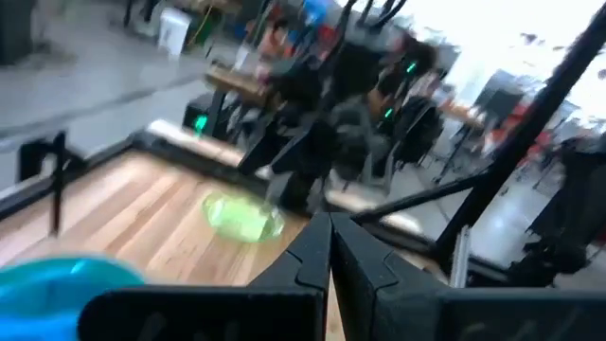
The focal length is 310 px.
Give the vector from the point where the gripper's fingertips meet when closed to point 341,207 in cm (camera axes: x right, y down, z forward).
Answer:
(7.4, 6.2, 60.4)

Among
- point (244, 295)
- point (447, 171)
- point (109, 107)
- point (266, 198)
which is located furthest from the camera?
point (447, 171)

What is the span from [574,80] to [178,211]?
73.3 cm

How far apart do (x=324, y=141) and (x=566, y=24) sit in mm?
4271

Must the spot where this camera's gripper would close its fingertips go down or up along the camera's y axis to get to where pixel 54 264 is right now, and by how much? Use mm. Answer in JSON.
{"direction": "down", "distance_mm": 73}

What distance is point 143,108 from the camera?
2.915 meters

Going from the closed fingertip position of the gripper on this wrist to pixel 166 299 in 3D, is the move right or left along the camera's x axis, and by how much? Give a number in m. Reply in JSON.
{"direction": "left", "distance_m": 0.026}

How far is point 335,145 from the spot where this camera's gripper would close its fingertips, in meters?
0.236

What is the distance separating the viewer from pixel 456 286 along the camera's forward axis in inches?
25.40

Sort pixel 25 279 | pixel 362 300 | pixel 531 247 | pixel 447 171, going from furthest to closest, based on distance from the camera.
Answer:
1. pixel 447 171
2. pixel 531 247
3. pixel 25 279
4. pixel 362 300

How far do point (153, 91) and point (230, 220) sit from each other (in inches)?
133.83

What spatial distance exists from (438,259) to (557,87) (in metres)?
0.417

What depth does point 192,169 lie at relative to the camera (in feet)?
2.176

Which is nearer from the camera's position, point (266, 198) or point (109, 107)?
point (266, 198)

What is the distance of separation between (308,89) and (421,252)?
51.6 centimetres

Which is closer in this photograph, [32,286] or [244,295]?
[244,295]

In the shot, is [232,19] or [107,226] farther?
[232,19]

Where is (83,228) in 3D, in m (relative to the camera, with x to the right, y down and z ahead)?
(-0.311, 0.078, 0.427)

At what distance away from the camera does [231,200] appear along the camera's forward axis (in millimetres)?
622

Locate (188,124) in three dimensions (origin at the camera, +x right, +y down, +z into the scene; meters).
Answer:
(-0.790, -0.330, 2.084)

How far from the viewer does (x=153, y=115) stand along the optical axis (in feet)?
9.439

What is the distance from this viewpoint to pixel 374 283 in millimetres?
61

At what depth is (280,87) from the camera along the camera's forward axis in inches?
14.59

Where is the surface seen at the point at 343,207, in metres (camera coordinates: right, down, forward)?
(0.090, 0.082, 0.719)

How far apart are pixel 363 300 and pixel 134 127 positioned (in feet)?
9.509

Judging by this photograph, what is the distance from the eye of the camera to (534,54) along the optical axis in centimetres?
342.0

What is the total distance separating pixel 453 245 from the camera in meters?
0.706
